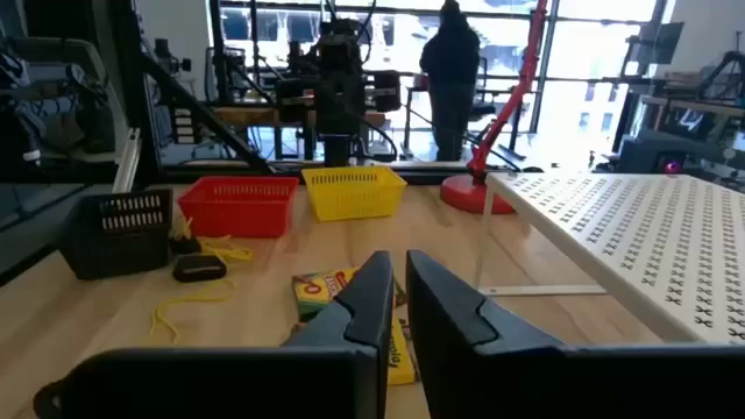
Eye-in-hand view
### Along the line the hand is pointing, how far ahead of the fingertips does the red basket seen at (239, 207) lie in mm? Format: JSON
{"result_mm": 377}

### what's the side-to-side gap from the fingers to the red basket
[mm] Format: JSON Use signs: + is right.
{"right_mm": -186}

